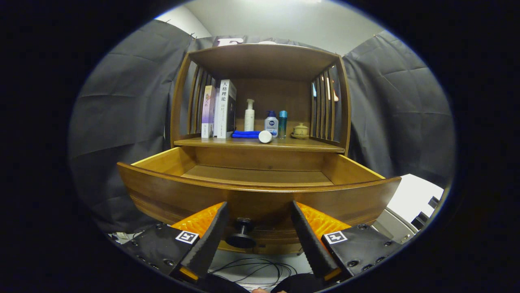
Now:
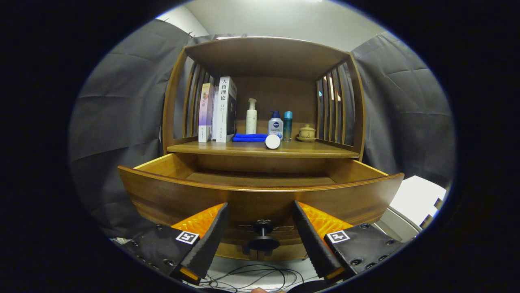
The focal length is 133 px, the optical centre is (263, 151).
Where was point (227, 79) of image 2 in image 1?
[227, 81]
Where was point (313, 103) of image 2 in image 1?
[307, 103]
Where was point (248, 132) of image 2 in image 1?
[246, 129]
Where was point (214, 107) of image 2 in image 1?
[216, 107]
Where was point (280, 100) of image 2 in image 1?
[277, 100]
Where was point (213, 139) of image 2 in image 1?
[214, 135]
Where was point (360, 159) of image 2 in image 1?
[346, 154]
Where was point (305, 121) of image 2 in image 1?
[300, 119]
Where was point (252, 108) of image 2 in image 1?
[250, 108]
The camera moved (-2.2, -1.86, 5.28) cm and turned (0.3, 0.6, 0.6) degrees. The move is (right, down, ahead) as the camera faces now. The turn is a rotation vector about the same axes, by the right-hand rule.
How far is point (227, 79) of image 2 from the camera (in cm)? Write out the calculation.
Same point in image 1: (227, 81)
Lens distortion: too large to triangulate
Depth ≈ 39.2 cm
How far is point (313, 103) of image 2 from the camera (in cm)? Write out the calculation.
Same point in image 1: (307, 103)
Lens distortion: too large to triangulate
Depth ≈ 61.1 cm
